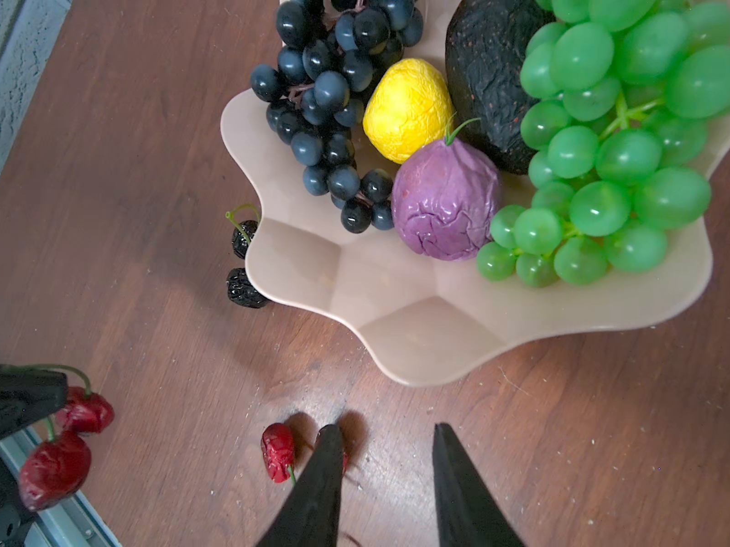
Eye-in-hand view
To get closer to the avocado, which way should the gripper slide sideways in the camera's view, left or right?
Right
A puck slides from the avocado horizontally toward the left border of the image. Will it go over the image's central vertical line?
Yes
